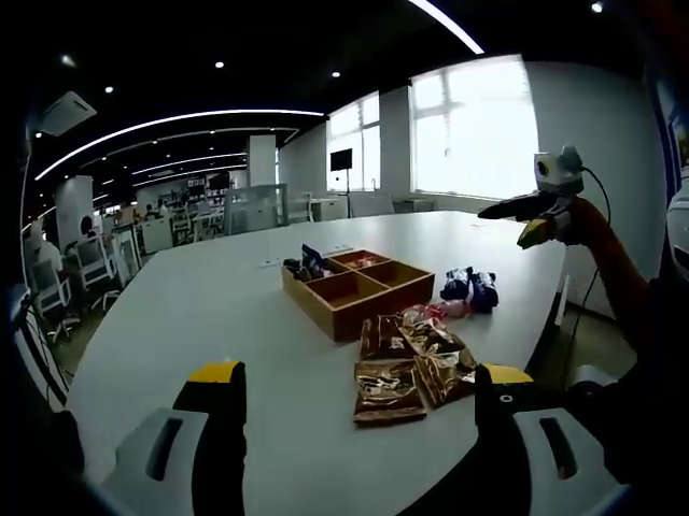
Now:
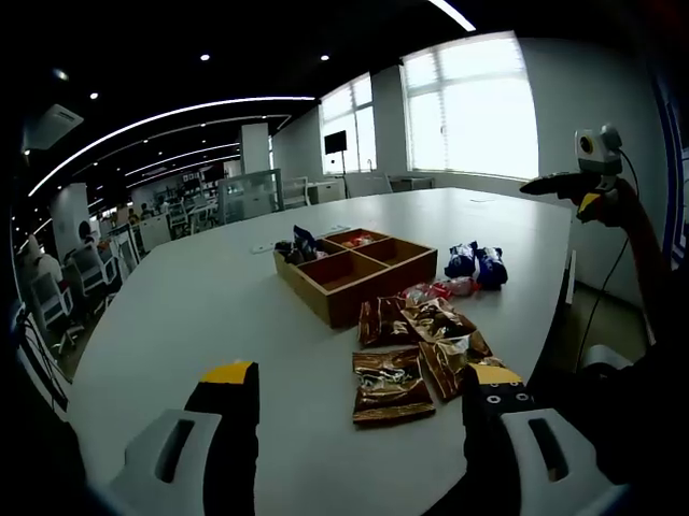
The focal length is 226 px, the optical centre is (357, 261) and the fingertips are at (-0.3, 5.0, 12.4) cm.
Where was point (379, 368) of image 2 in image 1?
[377, 377]
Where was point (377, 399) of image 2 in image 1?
[375, 402]
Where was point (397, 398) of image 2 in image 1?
[393, 402]
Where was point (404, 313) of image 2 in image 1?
[401, 330]
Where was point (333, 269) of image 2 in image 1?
[338, 287]
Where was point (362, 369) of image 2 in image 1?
[362, 377]
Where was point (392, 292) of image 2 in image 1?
[391, 312]
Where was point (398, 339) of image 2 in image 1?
[395, 352]
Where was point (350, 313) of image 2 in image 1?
[352, 328]
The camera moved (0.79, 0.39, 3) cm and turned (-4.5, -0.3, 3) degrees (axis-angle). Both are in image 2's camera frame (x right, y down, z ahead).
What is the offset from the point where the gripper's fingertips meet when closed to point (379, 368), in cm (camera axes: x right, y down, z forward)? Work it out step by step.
In image 1: (377, 377)
Lens distortion: too large to triangulate
Estimated depth ≈ 18.3 cm
Right of the camera ≈ 2.0 cm
Down from the camera ≈ 9.5 cm
From the fingertips = (right, down, depth) − fingertips = (2.0, 9.5, 18.3) − (-0.3, 5.0, 12.4) = (2.3, 4.5, 5.9) cm
Would closing now pinch that exact spot? no
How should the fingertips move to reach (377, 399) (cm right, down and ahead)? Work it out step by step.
In image 1: (375, 402)
Lens distortion: too large to triangulate
Estimated depth ≈ 15.2 cm
Right of the camera ≈ 1.6 cm
Down from the camera ≈ 10.8 cm
From the fingertips = (right, down, depth) − fingertips = (1.6, 10.8, 15.2) − (-0.3, 5.0, 12.4) = (1.9, 5.8, 2.8) cm
Would closing now pinch that exact spot? no
